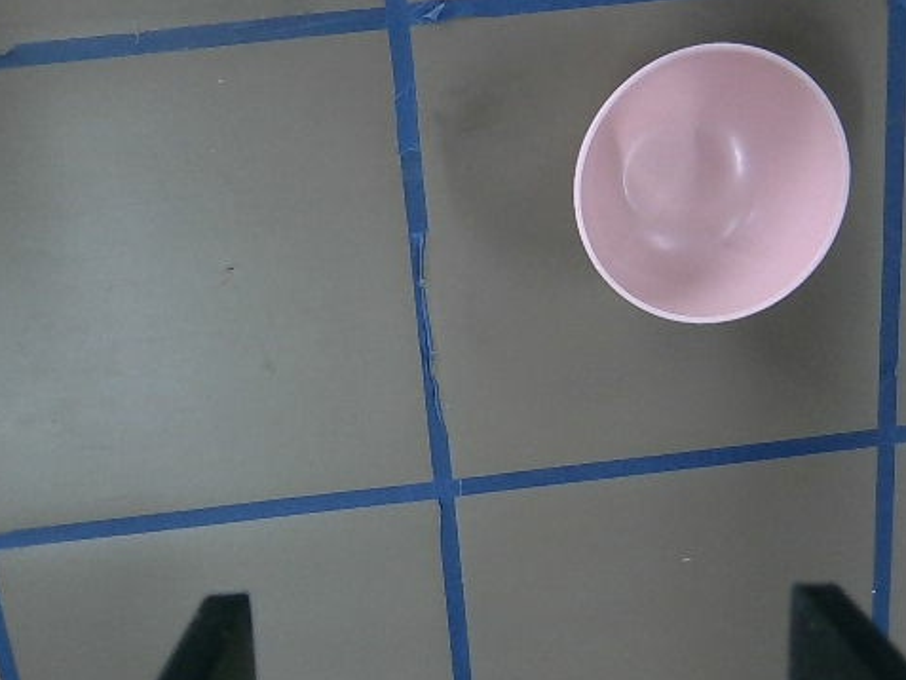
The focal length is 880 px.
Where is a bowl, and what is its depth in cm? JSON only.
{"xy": [715, 183], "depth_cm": 42.4}
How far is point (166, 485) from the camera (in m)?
0.450
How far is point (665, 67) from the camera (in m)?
0.379
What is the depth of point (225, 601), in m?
0.141
